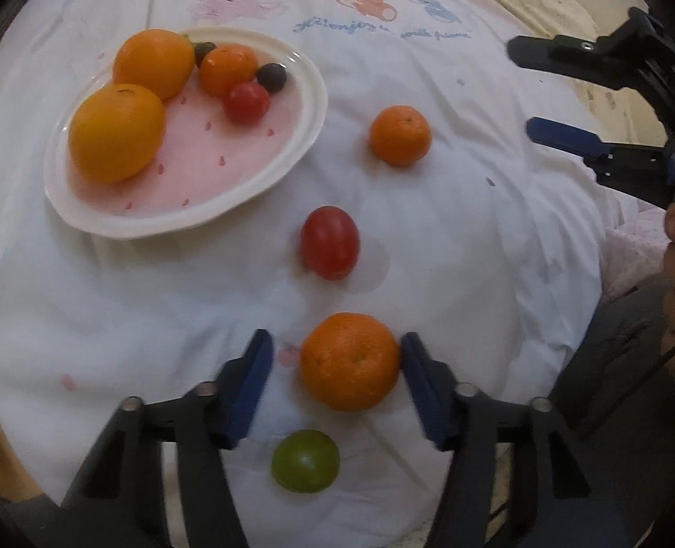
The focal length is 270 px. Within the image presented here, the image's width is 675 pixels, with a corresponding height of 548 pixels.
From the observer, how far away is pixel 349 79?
0.587 ft

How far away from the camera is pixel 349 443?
117 mm

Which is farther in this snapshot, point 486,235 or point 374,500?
point 486,235

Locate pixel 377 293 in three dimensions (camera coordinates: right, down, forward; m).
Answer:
(0.021, 0.011, 0.145)

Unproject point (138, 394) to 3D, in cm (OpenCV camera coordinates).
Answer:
(-9.9, 6.1, 9.8)

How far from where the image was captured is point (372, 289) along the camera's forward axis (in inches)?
5.74

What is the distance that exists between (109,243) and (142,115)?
0.233 feet

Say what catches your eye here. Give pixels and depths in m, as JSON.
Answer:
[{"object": "mandarin", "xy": [349, 362], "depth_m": 0.103}, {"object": "green grape", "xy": [305, 461], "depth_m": 0.094}, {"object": "white plate", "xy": [290, 161], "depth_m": 0.129}, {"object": "red tomato", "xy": [330, 243], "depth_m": 0.130}]

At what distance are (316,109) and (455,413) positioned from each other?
0.558 feet

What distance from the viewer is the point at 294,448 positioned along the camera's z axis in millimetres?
98

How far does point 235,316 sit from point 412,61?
0.280 metres

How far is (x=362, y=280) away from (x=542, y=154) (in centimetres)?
27.9

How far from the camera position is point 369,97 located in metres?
0.180

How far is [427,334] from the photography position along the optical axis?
14.0cm

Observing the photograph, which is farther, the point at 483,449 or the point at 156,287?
the point at 156,287

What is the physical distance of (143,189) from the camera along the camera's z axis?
12.4 cm

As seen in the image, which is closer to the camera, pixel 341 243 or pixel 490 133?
pixel 341 243

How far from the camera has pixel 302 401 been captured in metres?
0.118
